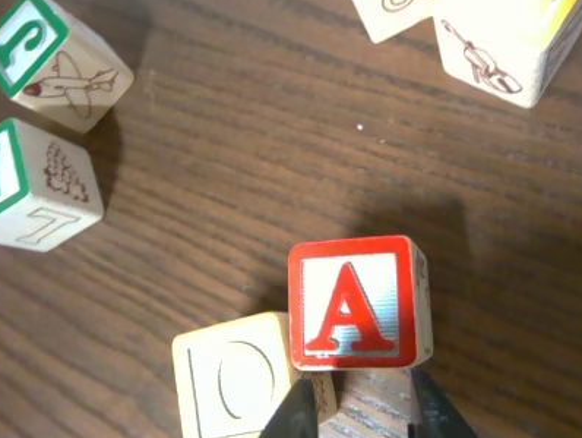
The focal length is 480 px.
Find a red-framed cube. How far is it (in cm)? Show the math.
Pixel: (357, 279)
Opposite edges: (357, 239), (362, 368)
Apparent size = √((362 - 357)² + (368 - 239)²) = 129 px
True size ≈ 2.9 cm
Depth = focal length × true size / apparent size = 480 × 2.9 / 129 = 10.8 cm
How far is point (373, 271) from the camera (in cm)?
10.7
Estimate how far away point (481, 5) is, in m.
0.111
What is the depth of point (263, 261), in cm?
14.9
